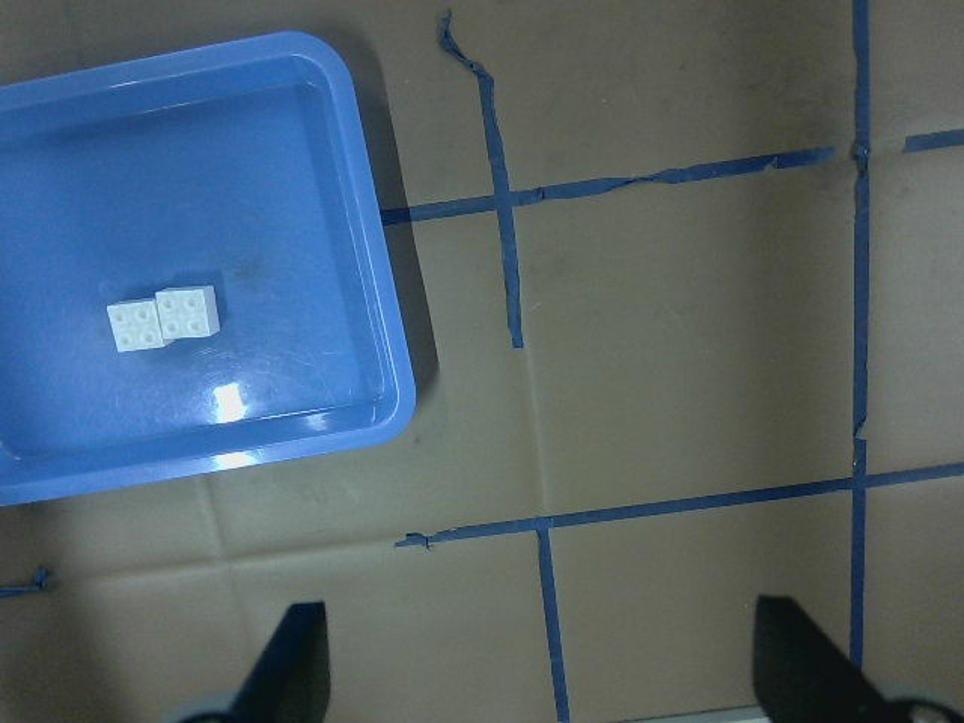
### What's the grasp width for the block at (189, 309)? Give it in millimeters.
35 mm wide.

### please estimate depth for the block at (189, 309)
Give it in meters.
0.462 m.

